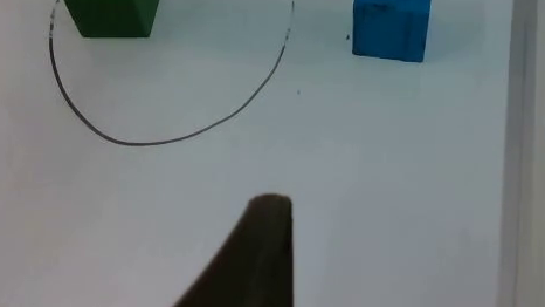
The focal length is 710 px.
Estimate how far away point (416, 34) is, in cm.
45.4
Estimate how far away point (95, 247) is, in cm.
40.3
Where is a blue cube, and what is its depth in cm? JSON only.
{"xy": [393, 7], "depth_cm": 44.0}
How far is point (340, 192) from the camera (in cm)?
41.6
